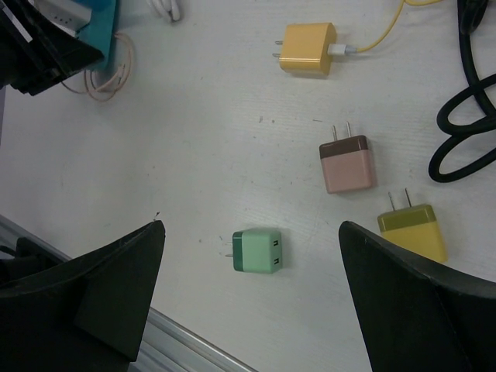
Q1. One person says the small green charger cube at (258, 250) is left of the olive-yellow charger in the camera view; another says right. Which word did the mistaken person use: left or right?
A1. Right.

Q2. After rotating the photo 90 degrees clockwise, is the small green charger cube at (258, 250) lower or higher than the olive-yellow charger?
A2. Higher.

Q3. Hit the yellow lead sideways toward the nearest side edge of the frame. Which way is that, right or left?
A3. Right.

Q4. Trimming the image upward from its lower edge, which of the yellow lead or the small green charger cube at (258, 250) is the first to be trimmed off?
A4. The small green charger cube.

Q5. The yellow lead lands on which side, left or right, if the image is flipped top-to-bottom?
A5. Right.

